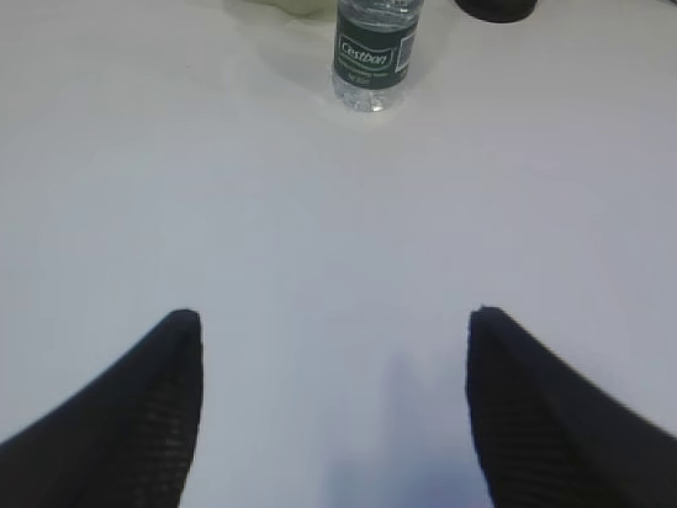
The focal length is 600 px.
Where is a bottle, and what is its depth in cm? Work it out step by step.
Position in the image: (379, 22)
Opposite edges: (337, 9), (419, 16)
Size in the image = sqrt((419 - 337)^2 + (16 - 9)^2) = 82 px
Real size ≈ 5.8 cm
Distance from the camera = focal length * real size / size in the image = 600 * 5.8 / 82 = 42.4 cm
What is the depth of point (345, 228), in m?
0.411
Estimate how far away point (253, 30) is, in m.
0.540
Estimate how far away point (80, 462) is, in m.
0.069
